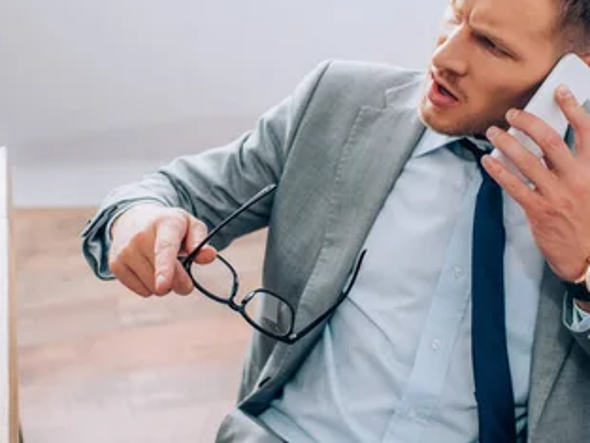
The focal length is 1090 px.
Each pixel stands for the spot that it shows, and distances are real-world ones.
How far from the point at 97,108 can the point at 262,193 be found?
1760 millimetres

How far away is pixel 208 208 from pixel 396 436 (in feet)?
1.25

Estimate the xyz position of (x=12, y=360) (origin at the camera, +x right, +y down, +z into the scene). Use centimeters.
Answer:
(-30, 15, 119)

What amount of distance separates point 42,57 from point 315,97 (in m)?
1.66

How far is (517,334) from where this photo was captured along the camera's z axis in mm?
1263

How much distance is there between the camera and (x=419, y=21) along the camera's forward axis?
9.85 ft

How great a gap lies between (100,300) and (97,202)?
1.64 feet

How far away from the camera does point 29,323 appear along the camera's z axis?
248 centimetres

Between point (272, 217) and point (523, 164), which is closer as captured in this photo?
point (523, 164)

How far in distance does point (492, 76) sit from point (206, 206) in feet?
1.34

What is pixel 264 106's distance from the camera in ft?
9.90

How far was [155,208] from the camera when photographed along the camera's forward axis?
1.28 meters

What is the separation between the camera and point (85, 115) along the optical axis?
296cm

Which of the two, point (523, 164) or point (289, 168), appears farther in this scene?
point (289, 168)

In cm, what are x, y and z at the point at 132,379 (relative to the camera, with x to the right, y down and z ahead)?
(-34, 33, 228)

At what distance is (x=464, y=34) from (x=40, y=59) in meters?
1.85

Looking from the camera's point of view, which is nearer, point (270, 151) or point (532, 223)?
point (532, 223)

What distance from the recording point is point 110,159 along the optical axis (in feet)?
9.89

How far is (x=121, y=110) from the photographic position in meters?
2.97

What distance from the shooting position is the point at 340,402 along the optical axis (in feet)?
4.35

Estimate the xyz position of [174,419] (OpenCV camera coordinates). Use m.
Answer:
(-0.24, 0.39, 2.17)
